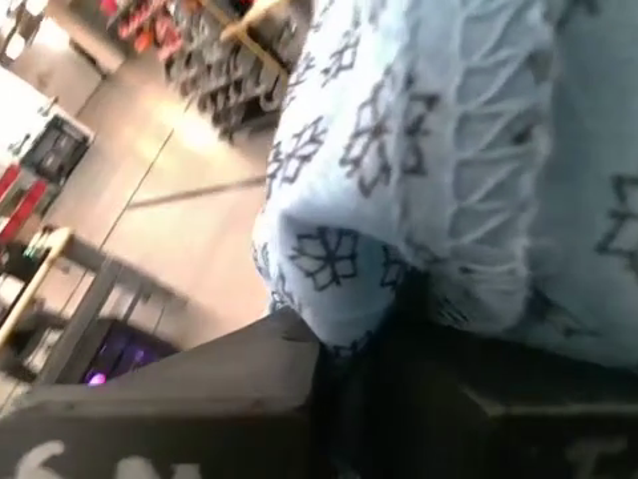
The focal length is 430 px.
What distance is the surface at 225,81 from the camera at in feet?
10.5 feet
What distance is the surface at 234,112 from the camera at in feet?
11.6 feet
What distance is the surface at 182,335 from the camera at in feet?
8.8 feet
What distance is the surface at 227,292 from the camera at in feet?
8.5 feet
